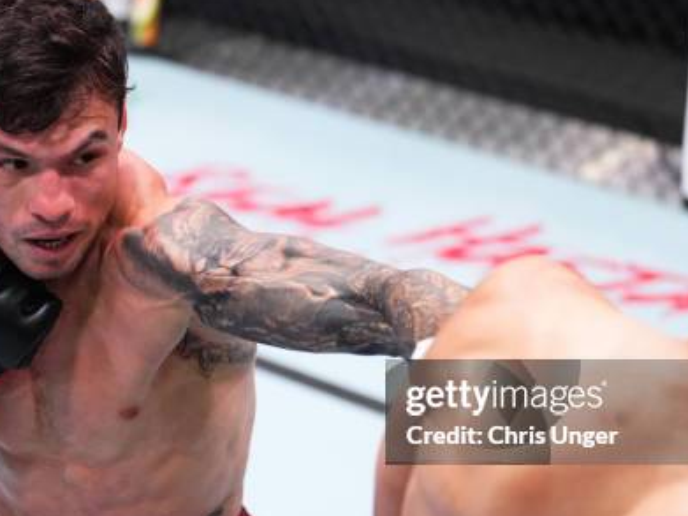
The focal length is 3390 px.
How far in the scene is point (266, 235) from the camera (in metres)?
4.15

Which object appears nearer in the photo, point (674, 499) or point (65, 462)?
point (674, 499)

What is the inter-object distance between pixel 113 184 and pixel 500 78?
25.0 ft

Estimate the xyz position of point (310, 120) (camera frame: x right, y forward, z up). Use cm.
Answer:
(-12, 1189, 48)

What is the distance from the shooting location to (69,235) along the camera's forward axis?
4.04 metres

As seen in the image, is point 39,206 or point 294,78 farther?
point 294,78

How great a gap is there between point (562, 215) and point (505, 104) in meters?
1.89

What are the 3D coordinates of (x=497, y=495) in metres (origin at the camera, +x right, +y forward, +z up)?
(0.11, 2.36, -0.17)

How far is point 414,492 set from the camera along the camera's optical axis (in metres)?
2.50

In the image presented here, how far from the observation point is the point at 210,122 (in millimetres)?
11739

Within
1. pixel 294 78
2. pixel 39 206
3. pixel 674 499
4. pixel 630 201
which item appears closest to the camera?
pixel 674 499

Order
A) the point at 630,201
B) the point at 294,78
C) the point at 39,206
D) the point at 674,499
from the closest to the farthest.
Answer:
the point at 674,499 → the point at 39,206 → the point at 630,201 → the point at 294,78

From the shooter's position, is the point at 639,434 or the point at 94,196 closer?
the point at 639,434

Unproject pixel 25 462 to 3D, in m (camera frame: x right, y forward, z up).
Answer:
(-0.43, 4.52, -0.27)

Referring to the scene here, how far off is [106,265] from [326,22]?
8.69m

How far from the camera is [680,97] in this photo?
10.9m

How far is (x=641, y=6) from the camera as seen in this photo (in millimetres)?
11557

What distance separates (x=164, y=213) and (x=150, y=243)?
0.19 ft

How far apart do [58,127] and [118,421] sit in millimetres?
554

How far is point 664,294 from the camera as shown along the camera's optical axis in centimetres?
876

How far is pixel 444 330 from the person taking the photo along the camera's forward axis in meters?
2.68

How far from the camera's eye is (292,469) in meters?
6.90

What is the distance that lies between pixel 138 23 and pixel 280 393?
19.5 feet
